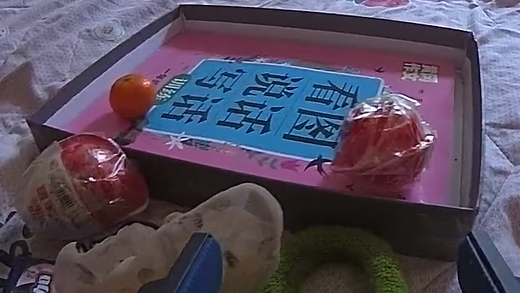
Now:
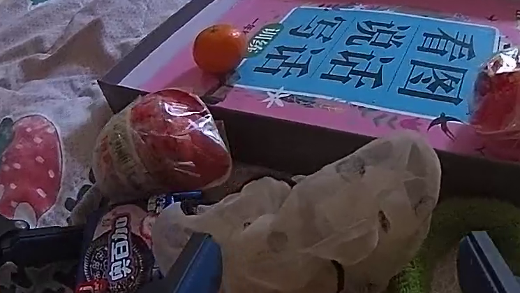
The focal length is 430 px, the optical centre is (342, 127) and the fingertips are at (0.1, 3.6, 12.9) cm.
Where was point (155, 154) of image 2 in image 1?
[94, 196]
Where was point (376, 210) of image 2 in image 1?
[224, 250]
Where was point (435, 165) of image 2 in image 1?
[276, 211]
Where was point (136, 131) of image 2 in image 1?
[75, 175]
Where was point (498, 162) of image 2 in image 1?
[360, 196]
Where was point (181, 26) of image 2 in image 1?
[100, 74]
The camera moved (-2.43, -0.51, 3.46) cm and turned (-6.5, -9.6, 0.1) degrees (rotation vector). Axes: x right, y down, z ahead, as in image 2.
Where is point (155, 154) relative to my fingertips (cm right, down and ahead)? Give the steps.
Match in image 1: (94, 196)
Lens distortion: too large to triangulate
Estimated depth ≈ 17.2 cm
Right of the camera ≈ -8.0 cm
Down from the camera ≈ 1.2 cm
Offset = (right, down, depth) − fingertips = (-8.0, 1.2, 17.2) − (0.1, 3.6, 12.9) = (-8.1, -2.4, 4.3) cm
Between the fingers? no
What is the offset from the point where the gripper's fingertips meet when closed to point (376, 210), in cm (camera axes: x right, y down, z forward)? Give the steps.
Match in image 1: (224, 250)
Lens distortion: too large to triangulate
Estimated depth ≈ 12.0 cm
Right of the camera = (x − centre x) × depth ÷ focal length = (376 − 342) × 12.0 ÷ 430 = 0.9 cm
Down from the camera = (y − centre y) × depth ÷ focal length = (210 − 127) × 12.0 ÷ 430 = 2.3 cm
Offset = (right, down, depth) − fingertips = (0.9, 2.3, 12.0) − (0.1, 3.6, 12.9) = (0.8, -1.3, -0.9) cm
Between the fingers? maybe
